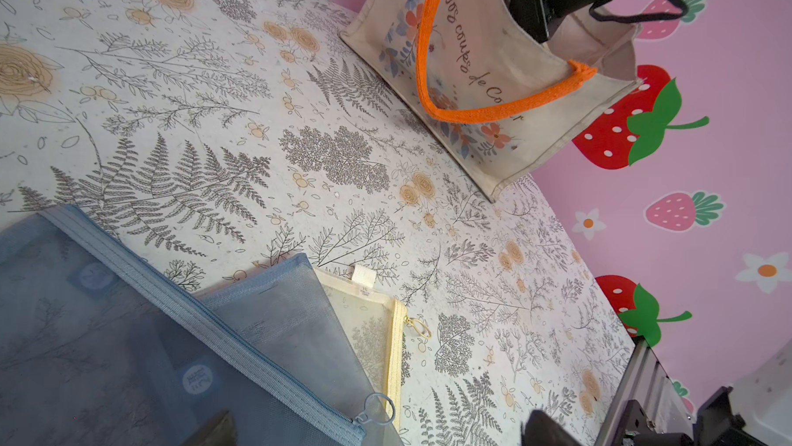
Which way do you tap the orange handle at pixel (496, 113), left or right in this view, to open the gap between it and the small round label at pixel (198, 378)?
right

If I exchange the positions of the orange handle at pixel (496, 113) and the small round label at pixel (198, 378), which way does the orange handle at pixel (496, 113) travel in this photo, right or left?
left

